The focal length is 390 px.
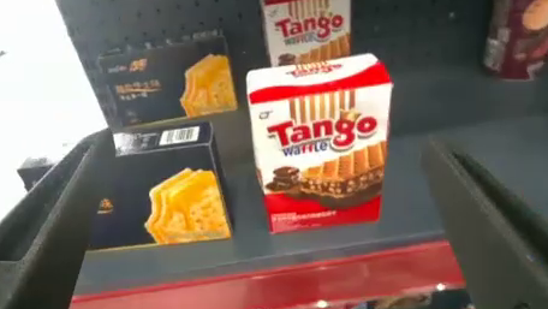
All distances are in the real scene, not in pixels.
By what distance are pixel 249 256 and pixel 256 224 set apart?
0.126ft

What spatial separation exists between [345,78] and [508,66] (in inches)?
12.95

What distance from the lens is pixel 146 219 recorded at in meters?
0.34

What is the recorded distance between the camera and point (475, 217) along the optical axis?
0.10m

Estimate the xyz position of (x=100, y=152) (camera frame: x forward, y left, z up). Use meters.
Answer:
(0.111, 0.051, 0.001)

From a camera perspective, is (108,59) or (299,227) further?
(108,59)

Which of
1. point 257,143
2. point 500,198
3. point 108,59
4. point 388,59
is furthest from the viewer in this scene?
point 388,59

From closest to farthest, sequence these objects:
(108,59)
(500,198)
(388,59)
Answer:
1. (500,198)
2. (108,59)
3. (388,59)

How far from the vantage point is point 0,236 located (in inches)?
3.01

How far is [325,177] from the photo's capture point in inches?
12.78

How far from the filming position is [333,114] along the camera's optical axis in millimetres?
293

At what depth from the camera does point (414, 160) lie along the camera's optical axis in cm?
42.1

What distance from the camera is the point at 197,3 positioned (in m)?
0.48

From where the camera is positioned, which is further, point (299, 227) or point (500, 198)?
point (299, 227)

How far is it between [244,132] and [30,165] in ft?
0.82

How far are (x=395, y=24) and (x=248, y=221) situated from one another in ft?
1.12

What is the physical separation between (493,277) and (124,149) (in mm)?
273

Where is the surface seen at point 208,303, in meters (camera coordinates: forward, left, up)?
(0.330, 0.056, -0.128)

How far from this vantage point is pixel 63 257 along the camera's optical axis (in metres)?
0.09

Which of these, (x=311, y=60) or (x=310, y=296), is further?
(x=311, y=60)

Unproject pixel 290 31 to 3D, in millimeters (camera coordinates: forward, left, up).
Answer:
(466, -18, 142)

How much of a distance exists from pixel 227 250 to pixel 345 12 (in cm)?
30.0

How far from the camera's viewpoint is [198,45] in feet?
1.56
